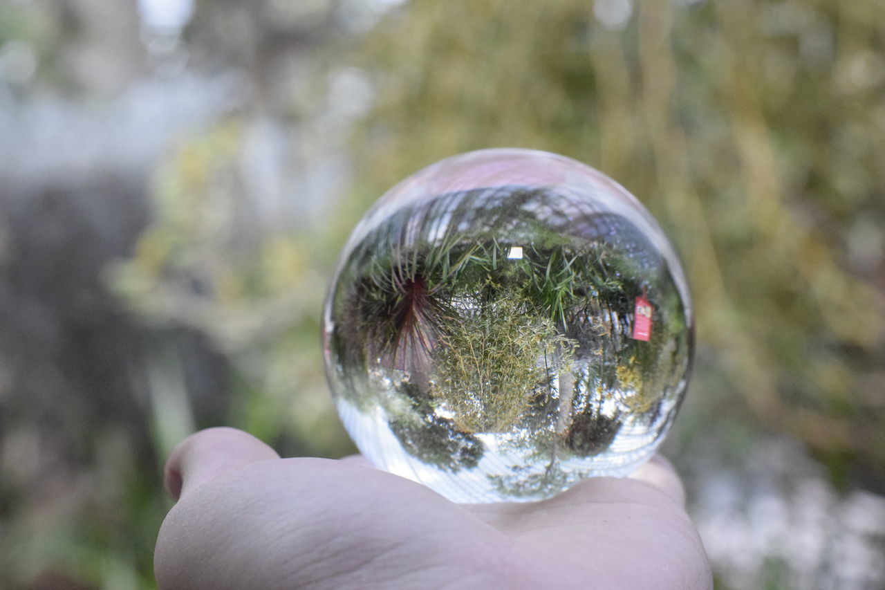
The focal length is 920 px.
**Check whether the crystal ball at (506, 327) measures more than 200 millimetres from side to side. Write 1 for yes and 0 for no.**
0

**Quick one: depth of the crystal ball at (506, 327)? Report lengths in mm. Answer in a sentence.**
The depth is 191 millimetres.

